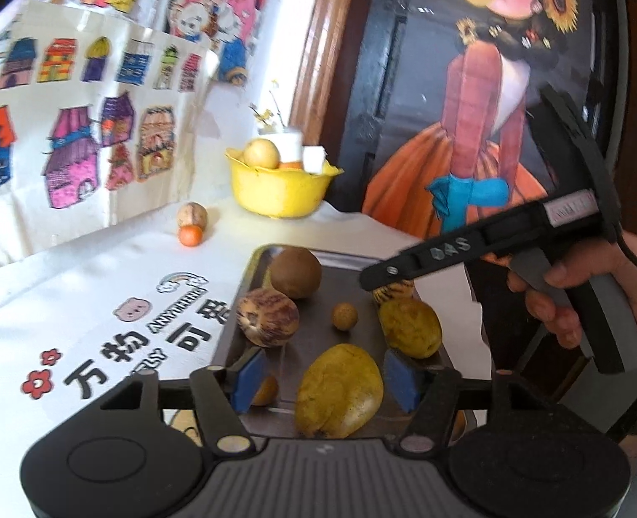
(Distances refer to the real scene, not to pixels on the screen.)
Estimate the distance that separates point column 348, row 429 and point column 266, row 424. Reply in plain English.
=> 6.1 cm
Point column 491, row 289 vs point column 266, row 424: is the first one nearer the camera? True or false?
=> False
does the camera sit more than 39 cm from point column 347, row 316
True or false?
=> False
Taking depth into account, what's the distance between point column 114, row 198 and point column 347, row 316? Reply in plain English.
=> Looks like 32.2 cm.
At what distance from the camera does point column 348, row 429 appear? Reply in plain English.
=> I'd say 16.6 cm.
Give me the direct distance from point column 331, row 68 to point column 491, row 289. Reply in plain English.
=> roughly 81.4 cm
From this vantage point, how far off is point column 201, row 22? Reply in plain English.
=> Maybe 35.7 cm.
